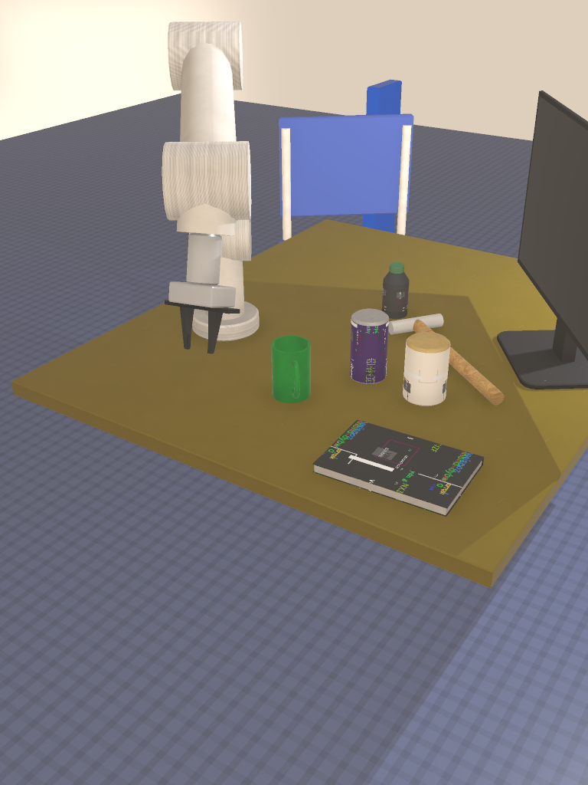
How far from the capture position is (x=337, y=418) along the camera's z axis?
145.3 cm

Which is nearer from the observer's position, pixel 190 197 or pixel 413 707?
pixel 190 197

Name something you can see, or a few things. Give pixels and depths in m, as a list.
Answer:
- can (426,369): 1.444 m

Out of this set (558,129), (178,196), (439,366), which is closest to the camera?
(178,196)

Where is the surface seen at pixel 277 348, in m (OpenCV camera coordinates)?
(-0.028, -0.076, 1.505)

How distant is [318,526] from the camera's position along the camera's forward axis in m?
2.298

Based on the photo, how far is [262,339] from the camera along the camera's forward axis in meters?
1.713

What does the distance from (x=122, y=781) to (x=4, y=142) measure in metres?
5.163

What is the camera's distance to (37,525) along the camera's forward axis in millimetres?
2310

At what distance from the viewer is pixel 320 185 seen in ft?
9.160

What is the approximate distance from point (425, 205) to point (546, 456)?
11.465 feet

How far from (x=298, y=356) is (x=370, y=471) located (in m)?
0.264

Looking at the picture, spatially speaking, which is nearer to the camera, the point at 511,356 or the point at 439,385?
the point at 439,385

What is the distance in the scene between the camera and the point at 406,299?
1783 millimetres

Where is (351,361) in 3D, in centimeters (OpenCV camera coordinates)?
(10.2, -5.5, 155.3)

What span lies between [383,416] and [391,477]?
19.7 cm

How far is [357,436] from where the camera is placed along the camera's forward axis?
1.377m

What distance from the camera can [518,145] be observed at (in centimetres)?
573.6
